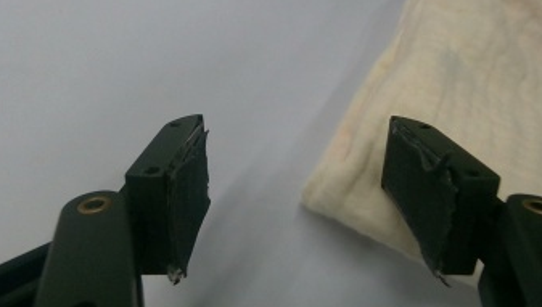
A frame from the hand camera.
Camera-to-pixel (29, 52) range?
16.0 cm.
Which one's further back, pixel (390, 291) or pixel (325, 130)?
Pixel (325, 130).
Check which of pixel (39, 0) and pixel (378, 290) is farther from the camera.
Pixel (39, 0).
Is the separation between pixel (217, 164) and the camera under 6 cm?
No.
